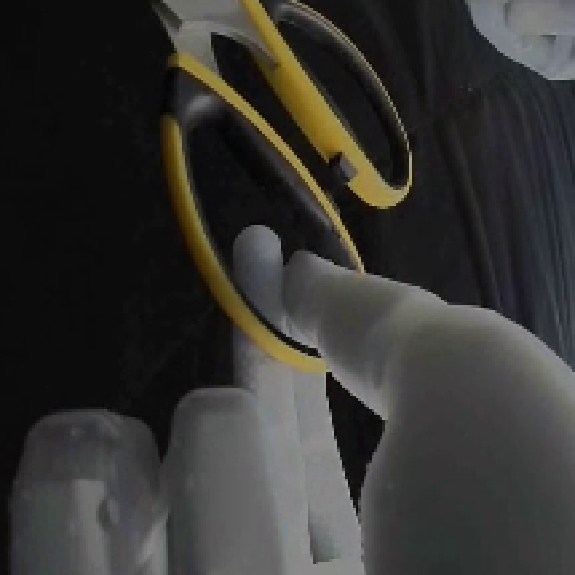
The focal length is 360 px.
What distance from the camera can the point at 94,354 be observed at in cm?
38.0

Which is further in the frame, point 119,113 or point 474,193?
point 474,193

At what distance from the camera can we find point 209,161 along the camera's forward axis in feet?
1.54

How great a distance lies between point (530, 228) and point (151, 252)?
1.25m

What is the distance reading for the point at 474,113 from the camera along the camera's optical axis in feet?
2.98

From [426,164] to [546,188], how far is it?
3.021ft

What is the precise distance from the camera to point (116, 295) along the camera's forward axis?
0.40 m

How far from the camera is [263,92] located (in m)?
0.52

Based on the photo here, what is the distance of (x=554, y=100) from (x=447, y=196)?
1297 mm

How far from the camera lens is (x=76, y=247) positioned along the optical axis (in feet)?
1.24

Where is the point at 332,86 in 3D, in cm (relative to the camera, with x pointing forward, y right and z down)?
(60.8, 6.7, -28.2)

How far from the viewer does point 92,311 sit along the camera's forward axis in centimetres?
38.3

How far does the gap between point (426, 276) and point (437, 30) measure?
541 mm

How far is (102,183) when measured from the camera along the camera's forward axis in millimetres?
396

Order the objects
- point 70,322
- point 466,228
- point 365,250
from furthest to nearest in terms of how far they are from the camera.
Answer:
point 466,228 > point 365,250 > point 70,322

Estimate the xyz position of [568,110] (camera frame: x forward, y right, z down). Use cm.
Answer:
(160.9, 152.0, -92.3)

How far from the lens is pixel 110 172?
0.40 metres

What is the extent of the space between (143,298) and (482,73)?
1.07 metres

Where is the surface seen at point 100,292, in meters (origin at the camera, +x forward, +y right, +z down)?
(0.389, -0.211, -0.003)

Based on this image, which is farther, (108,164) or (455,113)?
(455,113)

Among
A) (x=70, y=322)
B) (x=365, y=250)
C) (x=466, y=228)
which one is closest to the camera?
(x=70, y=322)

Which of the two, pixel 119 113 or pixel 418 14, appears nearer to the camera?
pixel 119 113

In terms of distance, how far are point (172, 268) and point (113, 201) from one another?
0.09m
